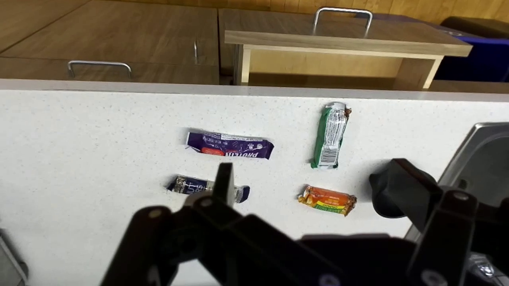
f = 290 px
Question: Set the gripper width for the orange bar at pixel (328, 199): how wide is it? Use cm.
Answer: 4.4 cm.

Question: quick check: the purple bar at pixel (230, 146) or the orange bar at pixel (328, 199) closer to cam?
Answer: The purple bar.

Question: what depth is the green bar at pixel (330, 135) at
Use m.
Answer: 0.494 m.

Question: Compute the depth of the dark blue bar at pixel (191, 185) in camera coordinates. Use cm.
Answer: 53.6 cm.

